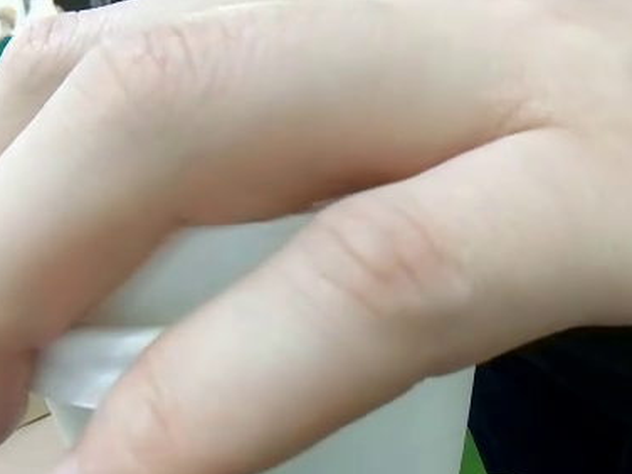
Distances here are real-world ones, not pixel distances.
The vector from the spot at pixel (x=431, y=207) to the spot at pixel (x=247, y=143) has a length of two centimetres.
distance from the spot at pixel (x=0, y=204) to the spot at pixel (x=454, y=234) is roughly five centimetres
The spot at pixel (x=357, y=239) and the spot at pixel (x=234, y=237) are two centimetres apart.
